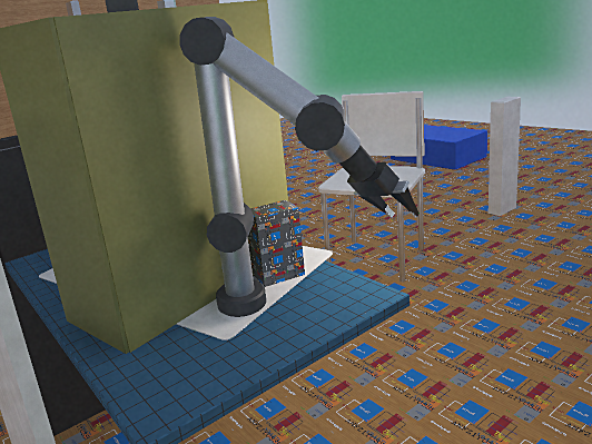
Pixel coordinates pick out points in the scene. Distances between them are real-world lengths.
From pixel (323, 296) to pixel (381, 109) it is 182.9 cm.
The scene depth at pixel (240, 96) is 108.2 cm.
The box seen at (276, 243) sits 113.0 cm from the camera.
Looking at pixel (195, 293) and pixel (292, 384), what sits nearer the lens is pixel (195, 293).
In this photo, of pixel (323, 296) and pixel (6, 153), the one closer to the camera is pixel (323, 296).
